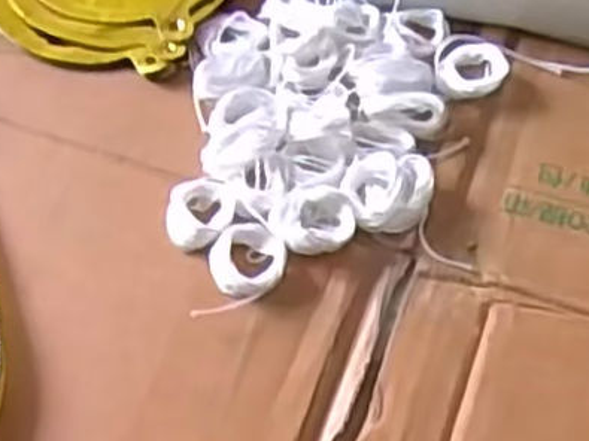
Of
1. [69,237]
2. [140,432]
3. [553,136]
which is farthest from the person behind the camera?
[553,136]

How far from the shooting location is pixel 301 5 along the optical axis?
0.48 m

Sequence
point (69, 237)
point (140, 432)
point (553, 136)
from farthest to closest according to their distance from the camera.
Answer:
point (553, 136) → point (69, 237) → point (140, 432)

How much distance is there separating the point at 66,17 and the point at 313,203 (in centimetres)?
15.9

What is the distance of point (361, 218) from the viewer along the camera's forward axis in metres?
0.39

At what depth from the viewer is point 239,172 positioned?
1.315 feet

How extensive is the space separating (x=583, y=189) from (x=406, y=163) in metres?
0.07

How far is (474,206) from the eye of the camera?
0.41 metres

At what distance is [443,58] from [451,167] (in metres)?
0.06

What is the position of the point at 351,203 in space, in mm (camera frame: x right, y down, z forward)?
(21, -7, 394)

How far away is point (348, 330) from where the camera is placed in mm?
373

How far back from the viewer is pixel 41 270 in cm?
38.2

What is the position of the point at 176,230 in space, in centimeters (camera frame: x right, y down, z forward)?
(-4.5, 0.4, 38.8)

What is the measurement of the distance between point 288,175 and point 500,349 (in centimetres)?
10.4

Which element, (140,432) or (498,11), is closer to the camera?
(140,432)

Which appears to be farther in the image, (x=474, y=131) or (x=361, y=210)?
(x=474, y=131)

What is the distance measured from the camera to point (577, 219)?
1.328ft

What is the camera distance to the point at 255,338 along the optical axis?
368mm

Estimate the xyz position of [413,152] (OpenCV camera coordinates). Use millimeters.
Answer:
(47, -27, 411)

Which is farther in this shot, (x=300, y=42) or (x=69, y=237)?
(x=300, y=42)

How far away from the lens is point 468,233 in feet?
1.31

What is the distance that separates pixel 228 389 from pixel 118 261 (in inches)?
2.70
